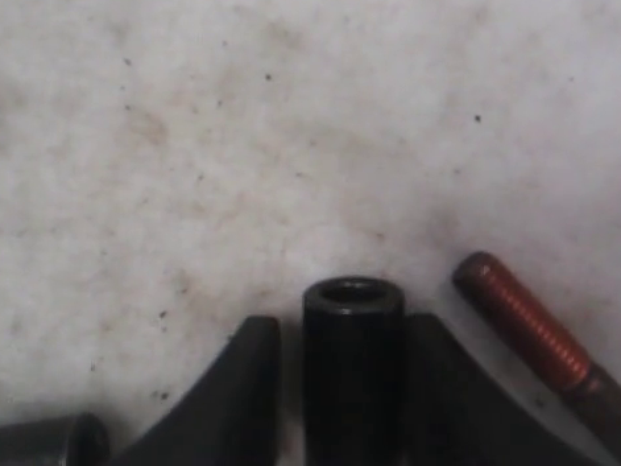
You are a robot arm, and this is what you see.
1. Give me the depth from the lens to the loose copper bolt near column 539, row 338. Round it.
about 4 inches
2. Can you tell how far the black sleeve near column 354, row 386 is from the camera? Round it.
about 4 inches
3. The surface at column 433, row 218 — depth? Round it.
about 5 inches
